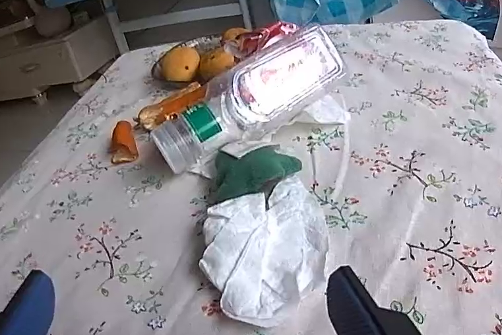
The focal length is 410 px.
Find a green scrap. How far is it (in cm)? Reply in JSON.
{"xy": [252, 171], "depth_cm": 26.9}
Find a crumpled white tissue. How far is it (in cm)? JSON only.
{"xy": [266, 254], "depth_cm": 22.4}
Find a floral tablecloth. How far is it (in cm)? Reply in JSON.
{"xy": [421, 228], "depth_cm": 21.5}
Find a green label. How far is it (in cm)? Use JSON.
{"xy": [202, 122], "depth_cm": 30.4}
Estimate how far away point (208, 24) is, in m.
1.64
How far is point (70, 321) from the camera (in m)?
0.22
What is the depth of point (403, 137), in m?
0.29
